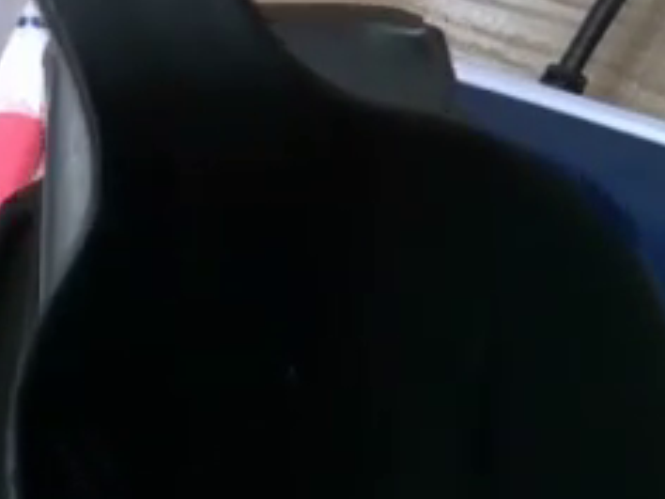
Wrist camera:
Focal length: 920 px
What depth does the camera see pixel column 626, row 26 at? roughly 22.8 centimetres
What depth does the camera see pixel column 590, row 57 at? roughly 22.7 centimetres
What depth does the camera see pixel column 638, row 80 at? roughly 22.4 centimetres
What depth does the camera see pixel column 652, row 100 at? roughly 22.2 centimetres
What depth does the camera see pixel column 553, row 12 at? roughly 23.3 centimetres
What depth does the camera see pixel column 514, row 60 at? roughly 23.3 centimetres
